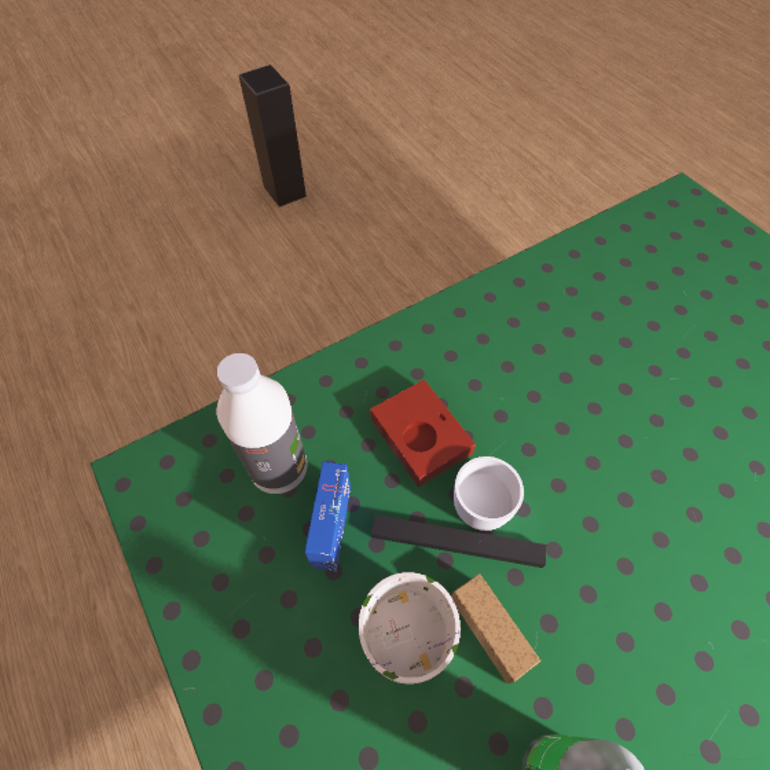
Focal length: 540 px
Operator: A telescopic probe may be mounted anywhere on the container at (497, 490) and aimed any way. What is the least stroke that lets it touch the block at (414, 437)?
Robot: 0.6 in
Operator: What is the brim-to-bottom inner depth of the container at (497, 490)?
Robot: 1.2 in
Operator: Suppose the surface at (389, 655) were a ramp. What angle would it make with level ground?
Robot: 0 deg
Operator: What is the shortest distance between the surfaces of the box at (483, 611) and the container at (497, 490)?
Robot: 1.8 in
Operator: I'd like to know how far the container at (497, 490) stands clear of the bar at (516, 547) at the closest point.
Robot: 0.2 in
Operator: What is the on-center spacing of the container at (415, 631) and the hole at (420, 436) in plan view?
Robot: 7.3 in
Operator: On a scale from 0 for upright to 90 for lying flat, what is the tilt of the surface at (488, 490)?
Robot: 90 deg
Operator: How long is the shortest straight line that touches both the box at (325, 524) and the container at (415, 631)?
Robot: 1.7 in
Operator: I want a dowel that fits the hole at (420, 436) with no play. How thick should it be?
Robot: 1.4 in
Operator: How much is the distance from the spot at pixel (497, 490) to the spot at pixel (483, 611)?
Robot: 4.9 in
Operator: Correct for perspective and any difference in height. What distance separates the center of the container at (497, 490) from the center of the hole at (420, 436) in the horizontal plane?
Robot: 3.5 in
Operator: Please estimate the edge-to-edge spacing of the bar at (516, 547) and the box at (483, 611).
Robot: 0.9 in
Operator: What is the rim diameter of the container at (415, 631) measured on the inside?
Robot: 2.9 in
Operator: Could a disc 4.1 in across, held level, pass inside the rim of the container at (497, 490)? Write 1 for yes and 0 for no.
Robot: 0
